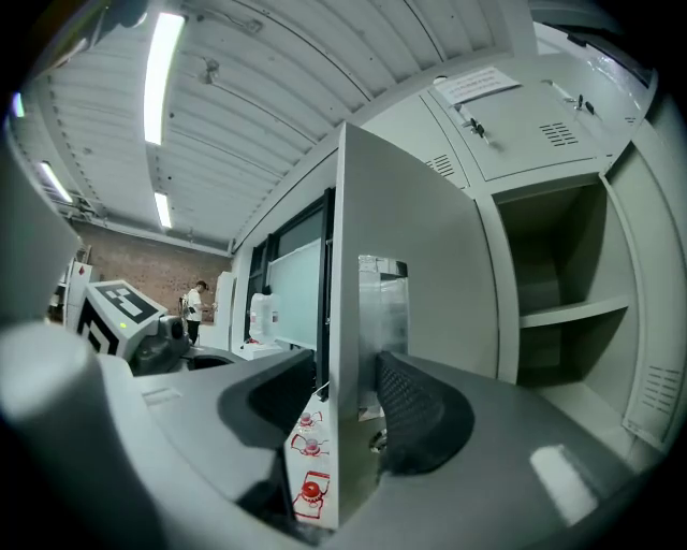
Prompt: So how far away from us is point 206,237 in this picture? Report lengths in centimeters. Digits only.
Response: 329.8

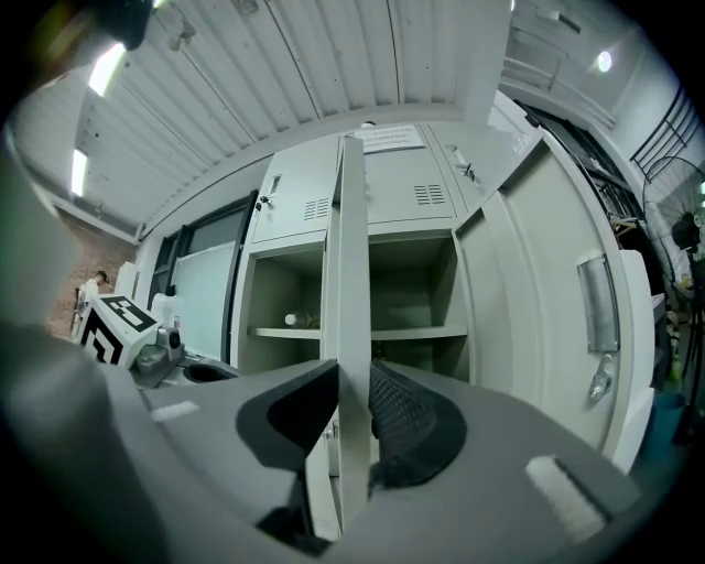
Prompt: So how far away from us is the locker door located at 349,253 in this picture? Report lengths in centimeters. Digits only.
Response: 11.8

